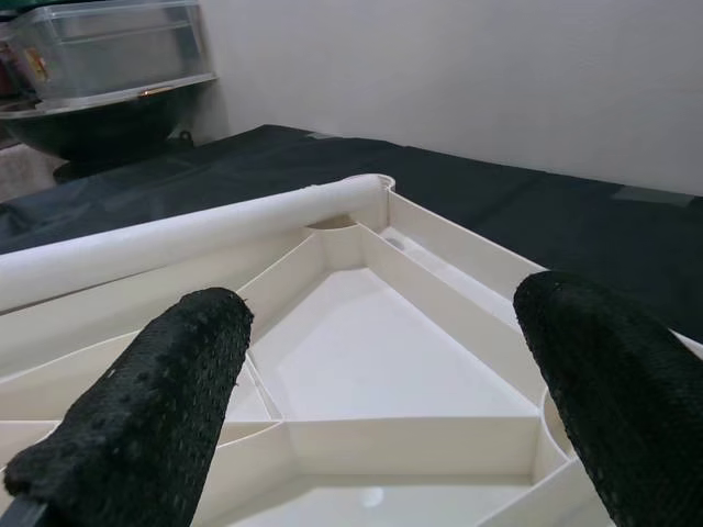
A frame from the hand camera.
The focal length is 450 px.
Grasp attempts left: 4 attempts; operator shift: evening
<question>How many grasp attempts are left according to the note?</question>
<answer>4 attempts</answer>
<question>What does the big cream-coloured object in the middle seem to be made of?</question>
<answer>It seems to be made of smooth, molded plastic.</answer>
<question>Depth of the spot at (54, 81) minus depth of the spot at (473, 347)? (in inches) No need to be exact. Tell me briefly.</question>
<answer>About 22 inches further away.</answer>
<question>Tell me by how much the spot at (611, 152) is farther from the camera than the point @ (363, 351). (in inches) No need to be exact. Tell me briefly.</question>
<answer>8 inches more distance.</answer>
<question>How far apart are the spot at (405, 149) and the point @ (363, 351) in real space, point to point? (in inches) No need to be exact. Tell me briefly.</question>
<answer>Best guess: 17 inches.</answer>
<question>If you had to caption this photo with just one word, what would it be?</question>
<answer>Compartments</answer>
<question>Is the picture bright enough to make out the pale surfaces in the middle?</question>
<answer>Yes, the light is bright enough to show the pale surfaces clearly.</answer>
